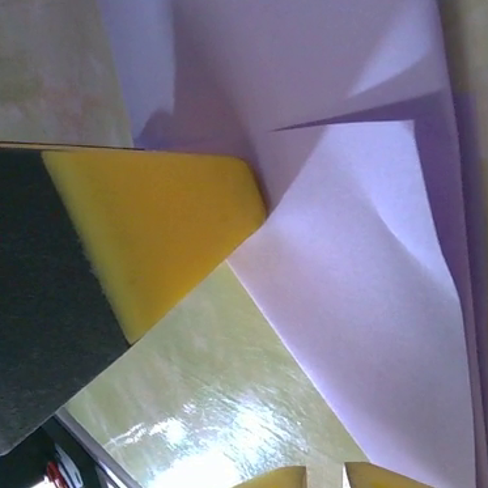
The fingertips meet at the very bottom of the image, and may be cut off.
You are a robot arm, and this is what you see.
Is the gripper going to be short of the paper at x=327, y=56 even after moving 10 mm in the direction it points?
yes

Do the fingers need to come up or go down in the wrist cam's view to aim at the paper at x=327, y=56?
up

